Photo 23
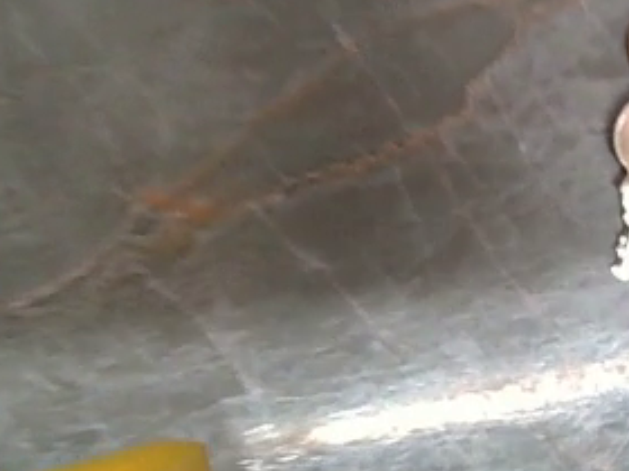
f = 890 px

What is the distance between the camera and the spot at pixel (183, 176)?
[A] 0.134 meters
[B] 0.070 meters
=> A
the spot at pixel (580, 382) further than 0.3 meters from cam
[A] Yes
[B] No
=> B
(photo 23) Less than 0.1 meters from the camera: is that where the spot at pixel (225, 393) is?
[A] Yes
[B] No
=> B
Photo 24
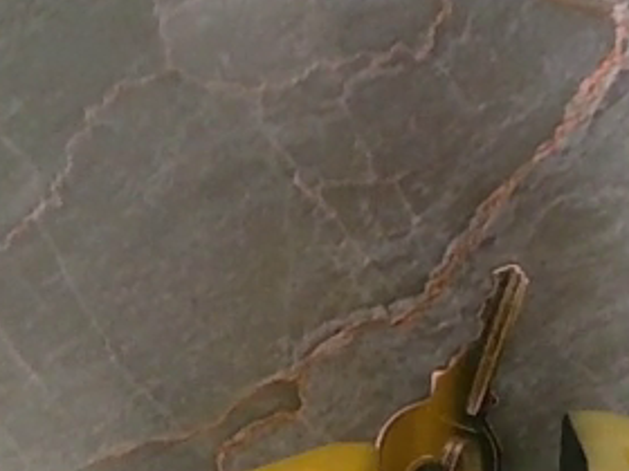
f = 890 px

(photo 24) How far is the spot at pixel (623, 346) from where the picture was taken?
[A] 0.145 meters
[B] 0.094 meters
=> B
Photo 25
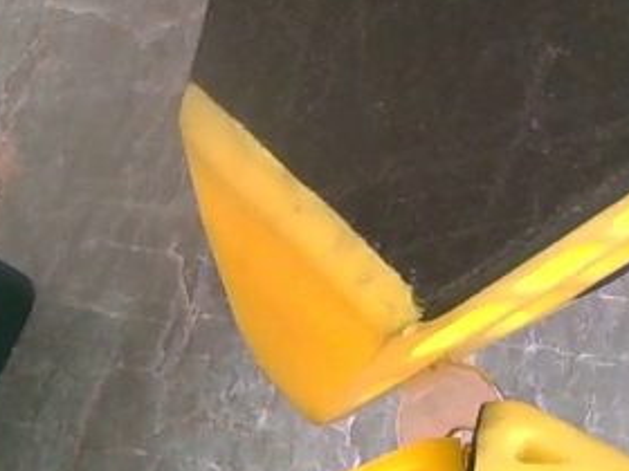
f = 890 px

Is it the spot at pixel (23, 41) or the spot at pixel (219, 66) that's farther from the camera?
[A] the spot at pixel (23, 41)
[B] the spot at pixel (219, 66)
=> A
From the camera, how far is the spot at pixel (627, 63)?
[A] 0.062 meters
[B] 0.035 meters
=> A
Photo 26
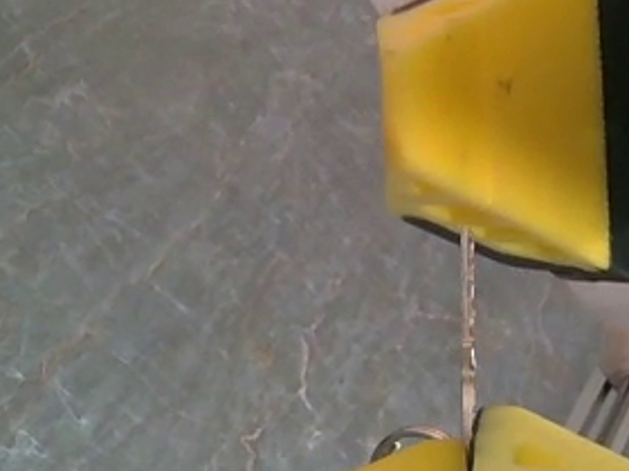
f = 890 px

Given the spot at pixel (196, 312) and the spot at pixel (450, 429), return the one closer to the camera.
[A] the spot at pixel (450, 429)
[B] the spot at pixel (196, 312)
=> B
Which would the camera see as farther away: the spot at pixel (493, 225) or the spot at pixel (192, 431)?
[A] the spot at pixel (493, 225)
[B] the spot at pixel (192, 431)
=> B
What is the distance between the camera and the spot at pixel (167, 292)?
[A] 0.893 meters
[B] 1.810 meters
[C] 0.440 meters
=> C
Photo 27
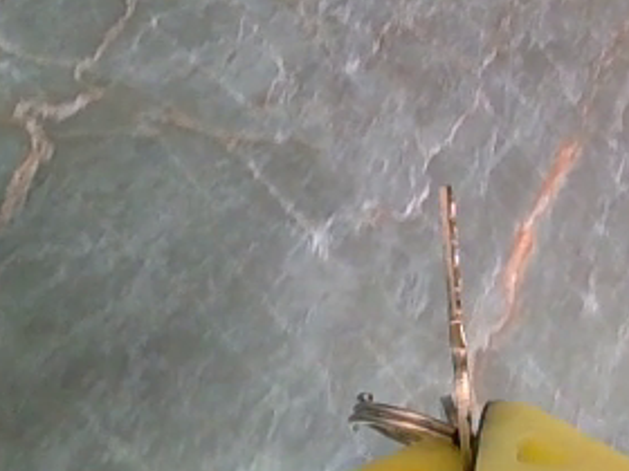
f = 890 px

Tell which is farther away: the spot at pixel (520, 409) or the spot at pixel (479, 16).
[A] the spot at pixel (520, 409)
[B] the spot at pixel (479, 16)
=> B
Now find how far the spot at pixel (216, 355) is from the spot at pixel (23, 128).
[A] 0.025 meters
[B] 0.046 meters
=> B
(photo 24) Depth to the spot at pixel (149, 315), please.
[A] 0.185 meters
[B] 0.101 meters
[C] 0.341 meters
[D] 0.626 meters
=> B
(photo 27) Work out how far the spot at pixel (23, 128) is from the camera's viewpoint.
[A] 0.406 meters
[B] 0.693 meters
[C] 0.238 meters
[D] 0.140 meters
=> D
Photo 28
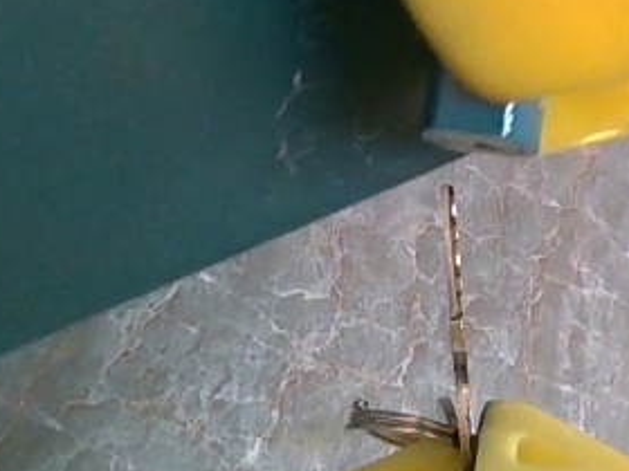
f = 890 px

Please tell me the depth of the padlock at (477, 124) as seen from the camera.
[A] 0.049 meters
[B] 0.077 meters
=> B
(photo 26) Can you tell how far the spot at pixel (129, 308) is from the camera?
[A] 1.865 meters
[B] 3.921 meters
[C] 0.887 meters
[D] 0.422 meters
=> D
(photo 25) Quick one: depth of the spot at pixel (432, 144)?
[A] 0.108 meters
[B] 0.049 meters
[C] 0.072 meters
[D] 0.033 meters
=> C
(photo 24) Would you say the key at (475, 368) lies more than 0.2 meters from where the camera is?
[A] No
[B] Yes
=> A
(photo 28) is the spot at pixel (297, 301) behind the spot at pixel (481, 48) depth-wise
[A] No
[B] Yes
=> B
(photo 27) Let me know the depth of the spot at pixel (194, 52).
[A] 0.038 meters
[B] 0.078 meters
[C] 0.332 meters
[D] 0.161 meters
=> D
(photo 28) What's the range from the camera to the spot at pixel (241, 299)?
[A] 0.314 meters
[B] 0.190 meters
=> B
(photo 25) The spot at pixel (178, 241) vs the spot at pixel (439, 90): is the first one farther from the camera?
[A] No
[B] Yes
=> B
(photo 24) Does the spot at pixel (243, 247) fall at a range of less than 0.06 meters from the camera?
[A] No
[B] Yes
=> A
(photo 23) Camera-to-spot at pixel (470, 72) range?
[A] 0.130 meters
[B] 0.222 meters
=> A
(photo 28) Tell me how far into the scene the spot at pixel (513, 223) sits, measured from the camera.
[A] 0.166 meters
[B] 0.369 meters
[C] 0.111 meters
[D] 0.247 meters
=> D
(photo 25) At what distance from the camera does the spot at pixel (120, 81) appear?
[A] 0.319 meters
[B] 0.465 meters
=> A
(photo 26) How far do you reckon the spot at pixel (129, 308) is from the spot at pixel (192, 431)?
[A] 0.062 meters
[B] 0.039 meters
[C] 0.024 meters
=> A
